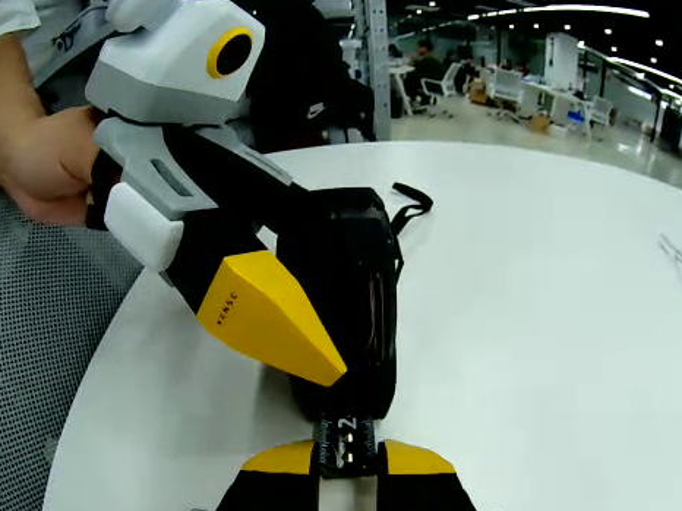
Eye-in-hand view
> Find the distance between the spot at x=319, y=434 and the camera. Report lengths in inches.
4.6
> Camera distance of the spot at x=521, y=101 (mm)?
3400
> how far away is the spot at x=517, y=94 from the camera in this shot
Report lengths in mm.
3407
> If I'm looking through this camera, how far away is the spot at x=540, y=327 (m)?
0.161
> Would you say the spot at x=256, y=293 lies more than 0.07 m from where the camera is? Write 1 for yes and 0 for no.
1
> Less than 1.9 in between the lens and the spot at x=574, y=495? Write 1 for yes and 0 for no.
0
